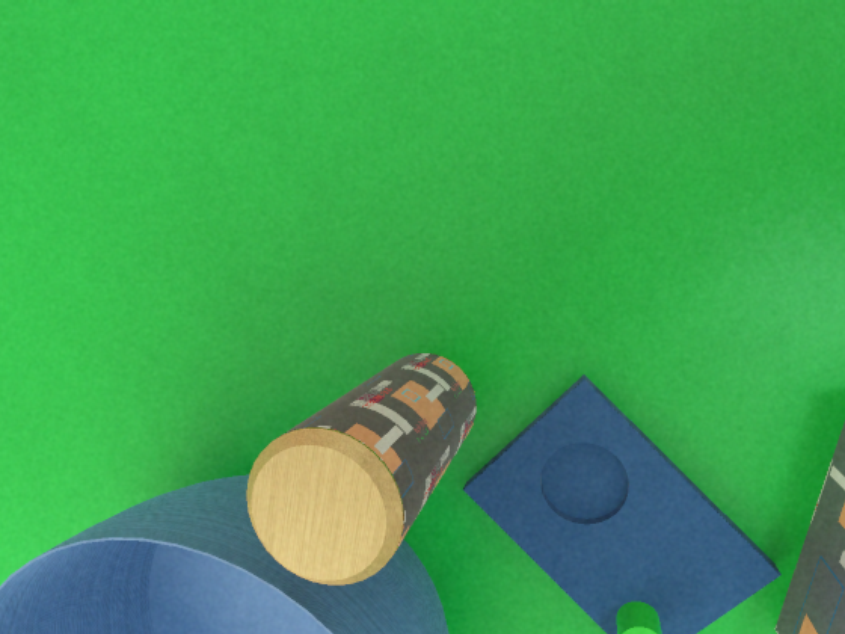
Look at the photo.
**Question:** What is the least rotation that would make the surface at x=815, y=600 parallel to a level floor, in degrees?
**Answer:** 90

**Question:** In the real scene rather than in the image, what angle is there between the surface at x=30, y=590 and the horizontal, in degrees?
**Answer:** 89

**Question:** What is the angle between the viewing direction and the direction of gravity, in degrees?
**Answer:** 17

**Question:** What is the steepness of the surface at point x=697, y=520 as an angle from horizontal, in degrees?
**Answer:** 0

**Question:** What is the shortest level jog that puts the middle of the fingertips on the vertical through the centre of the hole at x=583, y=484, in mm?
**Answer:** 54

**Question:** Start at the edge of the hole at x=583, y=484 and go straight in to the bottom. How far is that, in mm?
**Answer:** 6

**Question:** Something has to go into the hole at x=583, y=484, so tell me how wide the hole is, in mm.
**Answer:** 42

